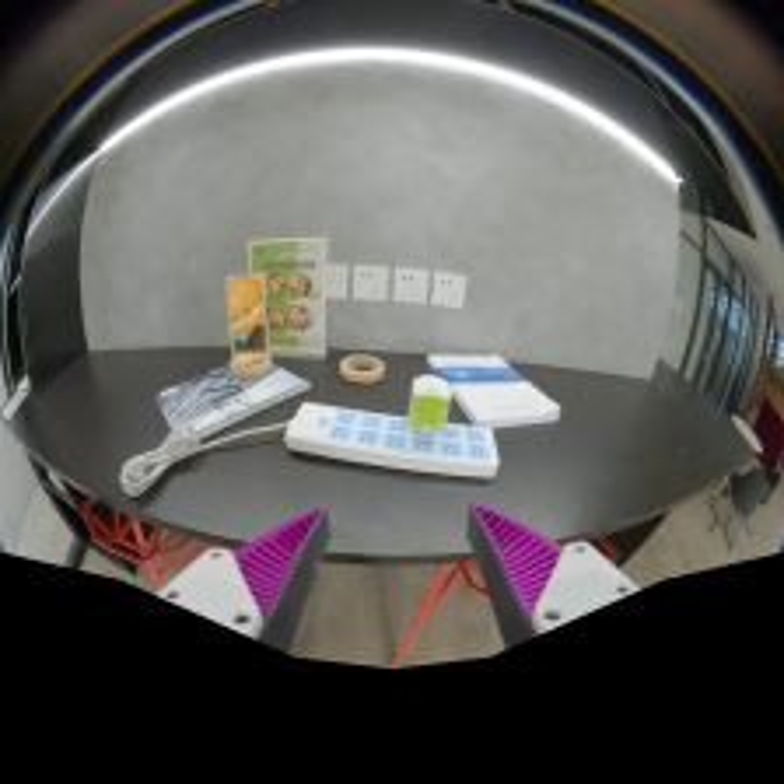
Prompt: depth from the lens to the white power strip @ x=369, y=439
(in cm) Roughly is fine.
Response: Maybe 45 centimetres.

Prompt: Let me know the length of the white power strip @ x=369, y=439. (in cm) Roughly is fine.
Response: Maybe 32 centimetres.

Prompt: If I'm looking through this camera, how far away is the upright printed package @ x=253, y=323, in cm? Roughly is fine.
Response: 61 centimetres from the camera.

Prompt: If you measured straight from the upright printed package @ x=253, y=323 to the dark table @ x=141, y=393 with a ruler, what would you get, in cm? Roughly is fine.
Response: Around 35 centimetres, point to point.

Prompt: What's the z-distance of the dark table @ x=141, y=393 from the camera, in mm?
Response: Approximately 550 millimetres.

